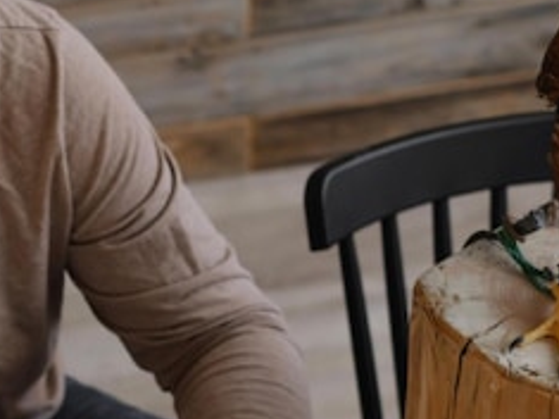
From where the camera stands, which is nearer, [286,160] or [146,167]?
[146,167]

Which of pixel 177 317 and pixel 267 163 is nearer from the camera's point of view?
pixel 177 317

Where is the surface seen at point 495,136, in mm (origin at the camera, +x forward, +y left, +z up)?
(1637, -224, 75)

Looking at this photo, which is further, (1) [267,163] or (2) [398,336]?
(1) [267,163]

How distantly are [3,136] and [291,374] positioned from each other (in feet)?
1.18

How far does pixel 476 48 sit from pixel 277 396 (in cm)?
187

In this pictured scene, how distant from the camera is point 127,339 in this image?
1.61 meters

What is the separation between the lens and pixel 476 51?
10.5 feet

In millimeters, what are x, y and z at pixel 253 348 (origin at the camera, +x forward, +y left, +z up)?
(1506, 25, -135)

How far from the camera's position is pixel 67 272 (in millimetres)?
1660

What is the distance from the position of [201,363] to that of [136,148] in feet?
0.73

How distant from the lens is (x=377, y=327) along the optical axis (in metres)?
2.82

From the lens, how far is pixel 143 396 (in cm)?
271

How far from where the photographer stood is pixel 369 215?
160 cm

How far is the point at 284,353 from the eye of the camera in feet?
4.96

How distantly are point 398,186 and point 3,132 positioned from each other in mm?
411

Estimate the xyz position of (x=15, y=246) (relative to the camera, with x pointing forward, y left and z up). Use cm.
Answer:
(154, 26, -4)

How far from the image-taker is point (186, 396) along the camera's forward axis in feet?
4.94

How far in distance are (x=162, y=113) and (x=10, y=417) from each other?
146 cm

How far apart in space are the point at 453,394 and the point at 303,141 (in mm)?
1989

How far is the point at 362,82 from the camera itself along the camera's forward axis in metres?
3.16
